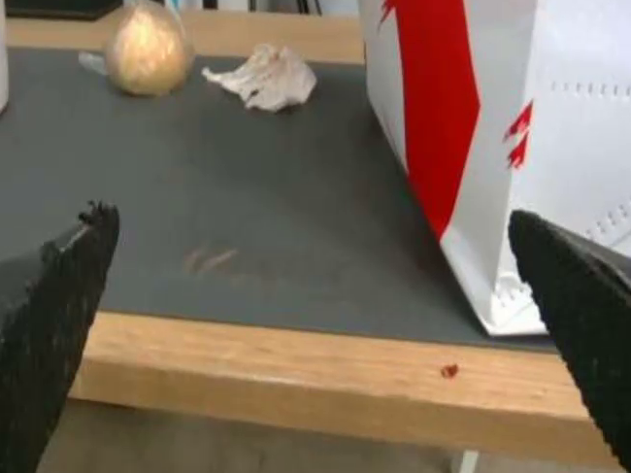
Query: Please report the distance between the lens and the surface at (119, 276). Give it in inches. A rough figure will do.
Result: It's 11 in away.
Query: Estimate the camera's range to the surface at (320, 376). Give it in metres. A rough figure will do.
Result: 0.24 m, roughly.
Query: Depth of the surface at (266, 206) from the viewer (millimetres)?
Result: It's 338 mm away.
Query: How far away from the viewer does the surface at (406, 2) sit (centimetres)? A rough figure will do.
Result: Looks like 25 cm.
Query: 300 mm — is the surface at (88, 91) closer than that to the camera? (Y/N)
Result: N
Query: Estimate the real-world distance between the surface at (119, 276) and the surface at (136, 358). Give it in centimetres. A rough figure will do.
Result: About 5 cm, straight-line.
